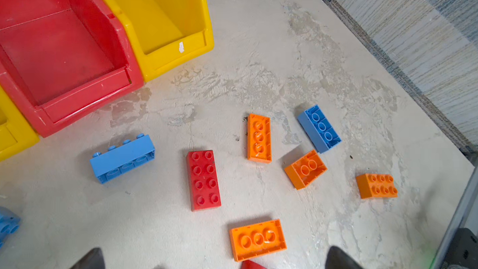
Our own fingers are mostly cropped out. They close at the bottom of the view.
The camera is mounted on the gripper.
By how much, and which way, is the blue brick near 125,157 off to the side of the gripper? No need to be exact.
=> 9 cm to the left
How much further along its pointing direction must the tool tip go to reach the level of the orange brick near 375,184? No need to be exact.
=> 19 cm
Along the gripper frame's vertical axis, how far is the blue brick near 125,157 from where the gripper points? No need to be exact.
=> 4 cm down
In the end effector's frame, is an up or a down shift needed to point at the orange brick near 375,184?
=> Down
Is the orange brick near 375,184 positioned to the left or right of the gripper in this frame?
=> Right
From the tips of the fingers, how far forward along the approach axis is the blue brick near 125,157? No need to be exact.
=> 13 cm
